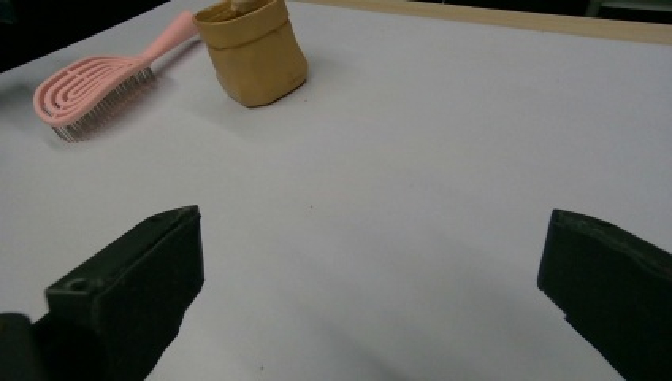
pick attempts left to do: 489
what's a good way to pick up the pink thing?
grip it by the handle
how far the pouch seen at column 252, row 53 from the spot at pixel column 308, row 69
65 mm
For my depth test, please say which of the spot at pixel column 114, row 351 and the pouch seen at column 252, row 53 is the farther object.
the pouch seen at column 252, row 53
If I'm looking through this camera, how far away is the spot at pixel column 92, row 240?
236 mm
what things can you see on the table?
a hairbrush and a tan pouch
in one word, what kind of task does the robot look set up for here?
grasping
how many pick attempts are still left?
there are 489 pick attempts left.
